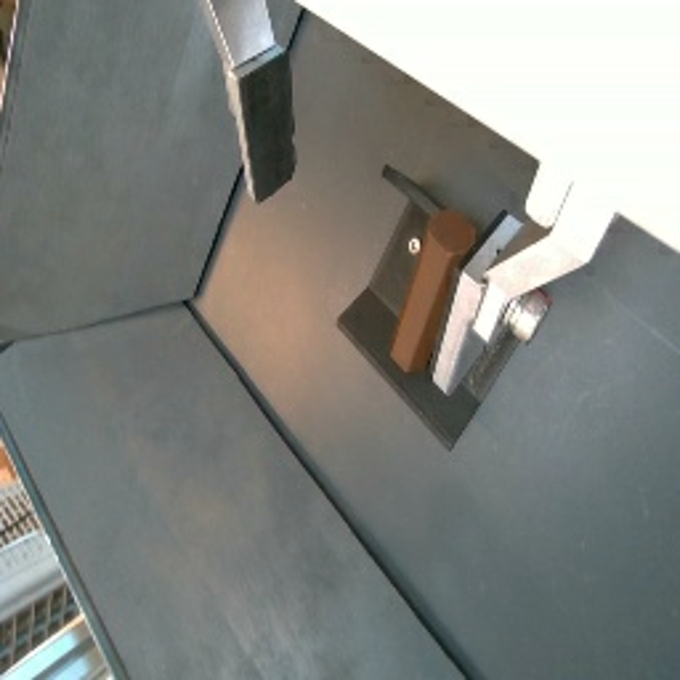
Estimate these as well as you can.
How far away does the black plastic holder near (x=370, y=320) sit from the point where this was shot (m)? 0.350 m
